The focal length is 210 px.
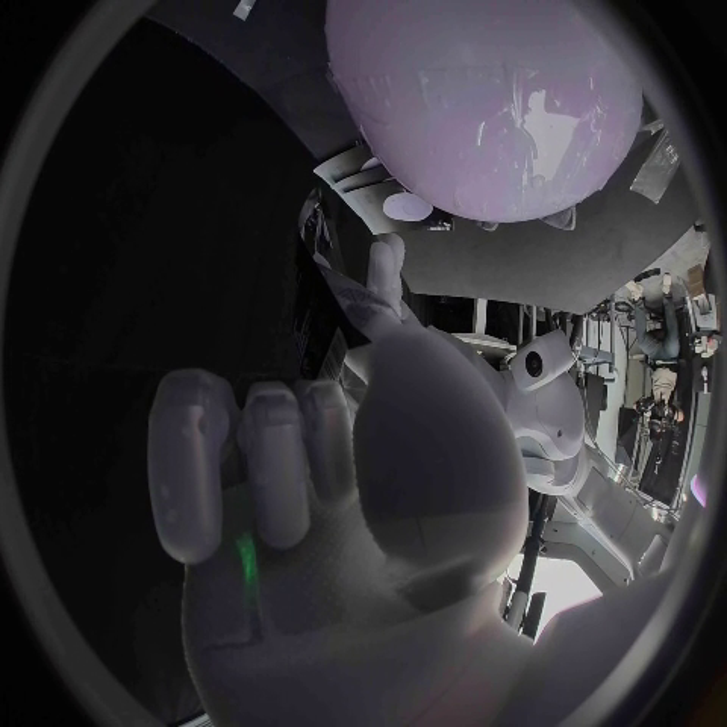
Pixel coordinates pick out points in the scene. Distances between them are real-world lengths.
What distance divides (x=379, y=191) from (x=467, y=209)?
0.793 feet

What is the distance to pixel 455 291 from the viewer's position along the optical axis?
1.921 ft

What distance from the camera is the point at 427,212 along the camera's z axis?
0.30 m

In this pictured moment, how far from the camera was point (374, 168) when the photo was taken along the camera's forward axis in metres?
0.24

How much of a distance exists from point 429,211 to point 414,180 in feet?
0.86

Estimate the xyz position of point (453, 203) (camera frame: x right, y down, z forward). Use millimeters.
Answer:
(52, -68, 90)

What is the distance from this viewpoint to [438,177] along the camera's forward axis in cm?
7.8

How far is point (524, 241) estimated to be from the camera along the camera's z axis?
0.28 meters

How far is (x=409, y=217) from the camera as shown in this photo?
326 mm

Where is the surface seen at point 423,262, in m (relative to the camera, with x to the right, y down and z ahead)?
(0.168, -0.204, 0.482)

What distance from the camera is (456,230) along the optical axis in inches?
13.32

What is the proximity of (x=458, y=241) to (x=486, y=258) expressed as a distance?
0.275 feet

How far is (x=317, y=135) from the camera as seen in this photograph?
0.663ft

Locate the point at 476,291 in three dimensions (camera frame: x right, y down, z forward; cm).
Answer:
(35.9, -17.2, 54.2)

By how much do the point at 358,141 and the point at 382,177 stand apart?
60 millimetres

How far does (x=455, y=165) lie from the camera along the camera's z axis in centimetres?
6.7
